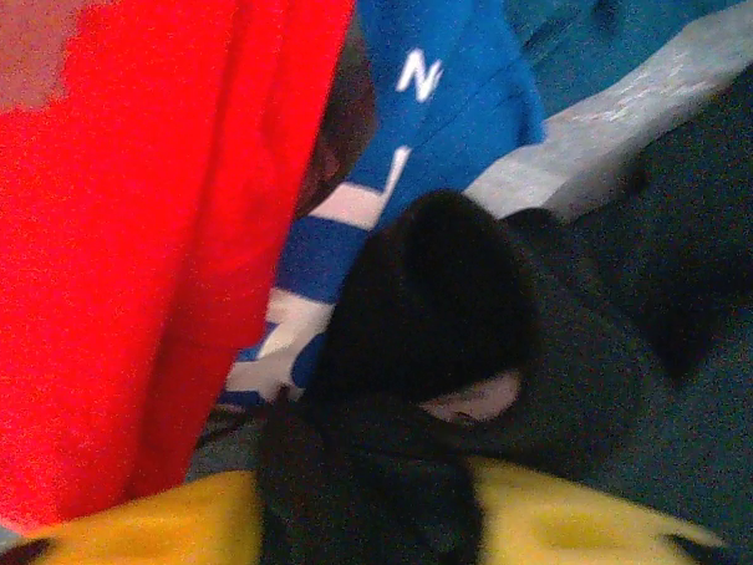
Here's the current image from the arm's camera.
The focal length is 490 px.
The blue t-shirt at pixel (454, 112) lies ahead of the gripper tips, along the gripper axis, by 4.7 centimetres.
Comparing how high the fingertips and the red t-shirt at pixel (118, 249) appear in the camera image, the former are lower.
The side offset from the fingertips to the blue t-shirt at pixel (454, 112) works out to 2.2 centimetres to the right.
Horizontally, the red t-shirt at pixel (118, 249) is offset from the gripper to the left.
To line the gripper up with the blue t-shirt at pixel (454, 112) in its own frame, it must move 6.2 centimetres up.
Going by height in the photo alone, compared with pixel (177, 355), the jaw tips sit lower.
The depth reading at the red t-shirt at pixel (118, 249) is 6.2 centimetres.
